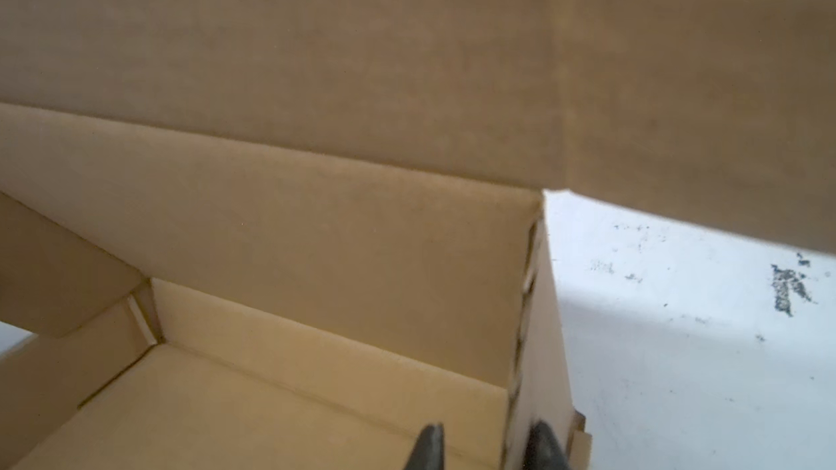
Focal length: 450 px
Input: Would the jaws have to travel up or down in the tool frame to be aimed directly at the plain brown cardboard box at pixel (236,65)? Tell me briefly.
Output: The gripper should go up.
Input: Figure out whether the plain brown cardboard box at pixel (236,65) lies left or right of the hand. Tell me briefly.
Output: Left!
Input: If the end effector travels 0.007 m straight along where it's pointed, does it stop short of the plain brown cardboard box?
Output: yes
